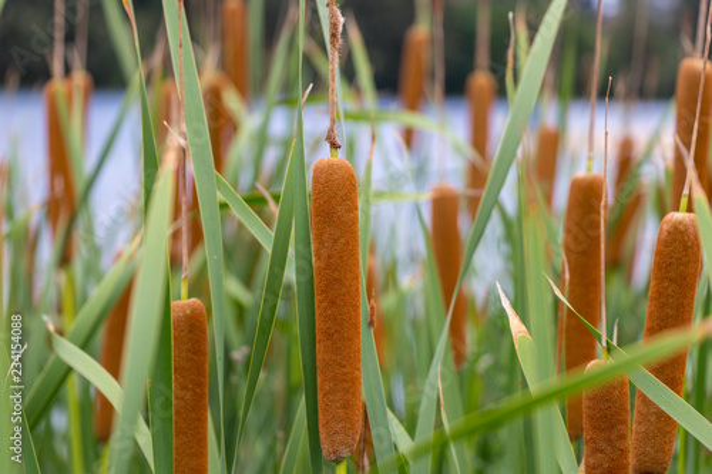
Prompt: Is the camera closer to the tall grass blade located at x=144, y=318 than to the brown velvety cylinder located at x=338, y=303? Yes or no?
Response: yes

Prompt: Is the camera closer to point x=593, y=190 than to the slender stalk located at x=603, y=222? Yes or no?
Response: no

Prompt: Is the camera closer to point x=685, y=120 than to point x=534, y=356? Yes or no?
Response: no

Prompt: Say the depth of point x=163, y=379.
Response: ~25.9 in

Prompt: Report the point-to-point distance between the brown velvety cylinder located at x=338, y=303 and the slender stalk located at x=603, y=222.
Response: ~6.2 in

